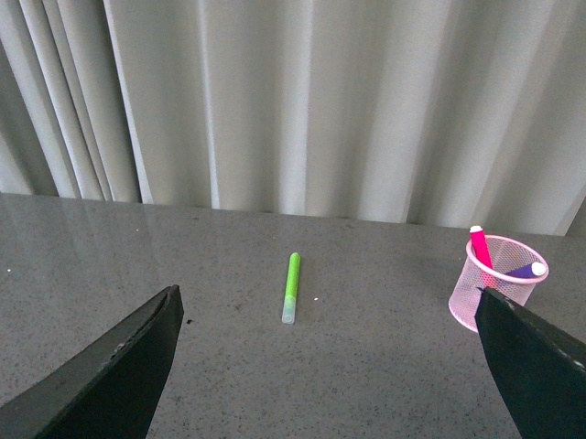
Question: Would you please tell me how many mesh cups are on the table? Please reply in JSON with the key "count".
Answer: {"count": 1}

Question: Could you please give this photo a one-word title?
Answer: Markers

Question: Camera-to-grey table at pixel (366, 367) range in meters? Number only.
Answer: 0.405

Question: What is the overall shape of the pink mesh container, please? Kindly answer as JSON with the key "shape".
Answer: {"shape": "cylindrical"}

